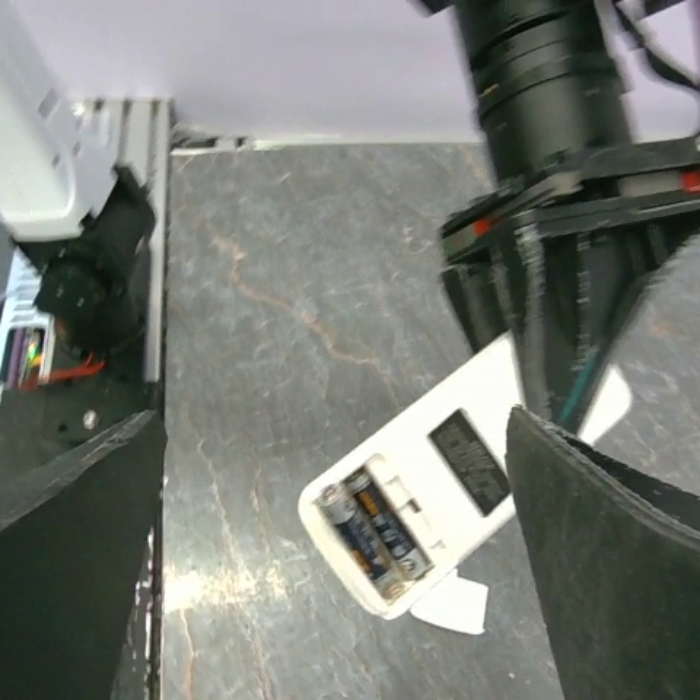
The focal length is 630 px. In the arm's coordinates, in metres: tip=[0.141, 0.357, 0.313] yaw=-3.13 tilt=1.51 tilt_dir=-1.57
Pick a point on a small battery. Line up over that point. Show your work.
Small battery: at (390, 528)
Going straight down, the gripper lands at: (309, 534)
Offset right in the image ≈ 0.028 m
Offset up in the image ≈ 0.005 m
Image right, in the arm's axes = (cos(yaw), sin(yaw)) = (cos(-3.13), sin(-3.13)) = (-1.000, -0.012)
Image up, in the arm's axes = (-sin(yaw), cos(yaw)) = (0.012, -1.000)
Move = offset right * image right + offset up * image up = 0.028 * (-1.000, -0.012) + 0.005 * (0.012, -1.000) = (-0.028, -0.005) m
Target = tip + move = (0.141, 0.357) + (-0.028, -0.005) = (0.113, 0.352) m
Distance to move = sqrt((-0.028)^2 + (-0.005)^2) = 0.028 m
Lined up before the move (within 0.02 m)? 0.028 >= 0.02, so no
